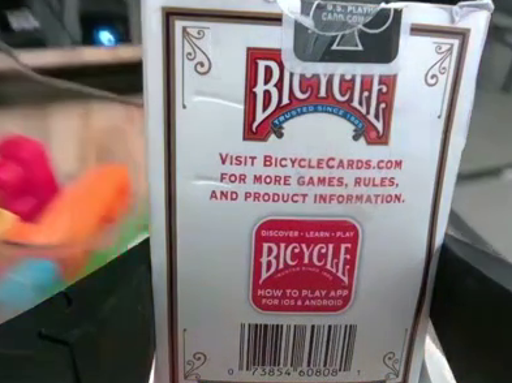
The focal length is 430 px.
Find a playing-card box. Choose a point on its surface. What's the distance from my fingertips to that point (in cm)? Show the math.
Where the fingertips would meet: at (301, 257), depth ≈ 10.9 cm
Playing-card box: at (301, 188), depth ≈ 8.3 cm
Ahead = object depth − fingertip depth = 8.3 − 10.9 = -2.6 cm
Right of the fingertips ≈ -0.3 cm
Down from the fingertips ≈ -1.8 cm
Distance = √(ahead² + right² + down²) = √((-2.6)² + (-0.3)² + (-1.8)²) = 3.2 cm
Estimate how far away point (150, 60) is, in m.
0.074
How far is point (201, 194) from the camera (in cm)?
8.2
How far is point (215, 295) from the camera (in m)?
0.089
